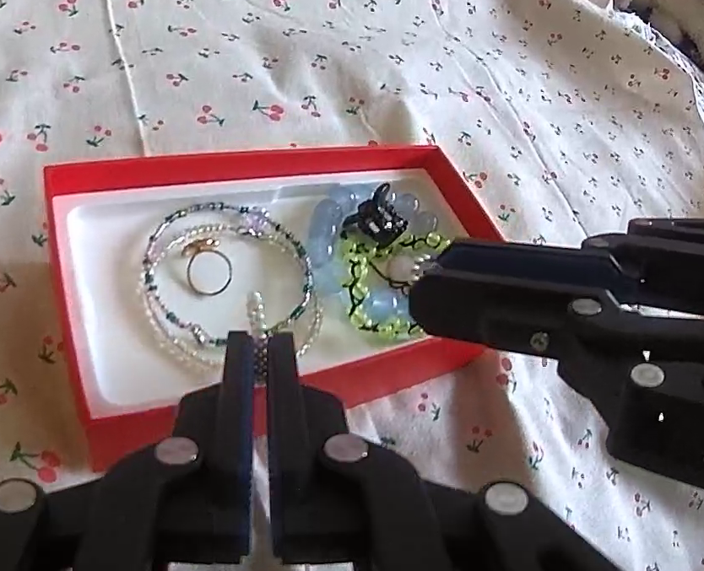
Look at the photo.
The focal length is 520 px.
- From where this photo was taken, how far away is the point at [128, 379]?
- 143 mm.
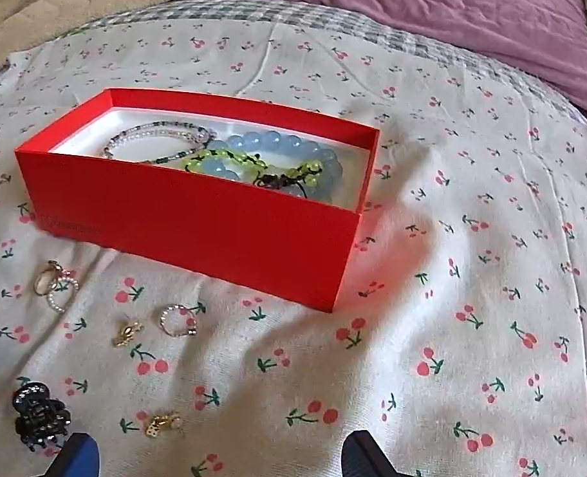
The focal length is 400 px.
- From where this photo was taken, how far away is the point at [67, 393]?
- 138 mm.
